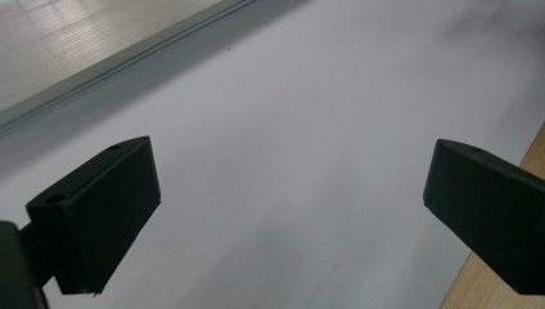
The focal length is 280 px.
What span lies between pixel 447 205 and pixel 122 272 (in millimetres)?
144

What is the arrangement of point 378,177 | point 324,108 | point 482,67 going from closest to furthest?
point 378,177
point 324,108
point 482,67

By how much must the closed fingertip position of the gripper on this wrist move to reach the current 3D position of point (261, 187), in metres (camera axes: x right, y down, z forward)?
(-0.016, 0.017, 0.051)

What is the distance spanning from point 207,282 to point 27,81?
0.640ft

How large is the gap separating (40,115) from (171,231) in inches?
5.51

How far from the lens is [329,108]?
0.647ft

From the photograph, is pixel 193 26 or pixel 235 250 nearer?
pixel 235 250

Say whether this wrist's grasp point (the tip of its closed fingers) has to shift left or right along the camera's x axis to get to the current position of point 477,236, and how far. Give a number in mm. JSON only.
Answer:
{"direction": "right", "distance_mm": 46}

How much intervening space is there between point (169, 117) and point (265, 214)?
0.099 m

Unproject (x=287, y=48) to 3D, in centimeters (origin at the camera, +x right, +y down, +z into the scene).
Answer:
(1.3, -9.1, 23.8)

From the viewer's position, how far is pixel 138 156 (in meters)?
0.081

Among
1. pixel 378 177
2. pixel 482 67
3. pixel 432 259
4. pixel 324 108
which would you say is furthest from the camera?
pixel 482 67

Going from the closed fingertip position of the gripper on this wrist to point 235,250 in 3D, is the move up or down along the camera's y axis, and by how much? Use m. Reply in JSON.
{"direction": "down", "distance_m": 0.047}

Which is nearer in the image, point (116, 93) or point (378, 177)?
point (378, 177)

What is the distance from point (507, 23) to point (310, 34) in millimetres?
184

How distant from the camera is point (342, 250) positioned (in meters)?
0.141

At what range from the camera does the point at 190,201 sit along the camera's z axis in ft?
0.518

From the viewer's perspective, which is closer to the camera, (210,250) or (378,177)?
(210,250)

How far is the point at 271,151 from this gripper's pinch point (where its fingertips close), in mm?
66

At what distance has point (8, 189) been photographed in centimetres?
16.4

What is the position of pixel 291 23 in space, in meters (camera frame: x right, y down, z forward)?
(0.017, -0.122, 0.260)

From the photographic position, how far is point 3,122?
18.4 cm

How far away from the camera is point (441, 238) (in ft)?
0.473

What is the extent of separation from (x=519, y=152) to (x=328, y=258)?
5.67 inches

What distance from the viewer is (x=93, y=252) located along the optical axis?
0.064m

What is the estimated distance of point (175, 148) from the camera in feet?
0.588

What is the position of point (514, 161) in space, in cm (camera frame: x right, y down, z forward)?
(15.0, 0.4, 17.1)
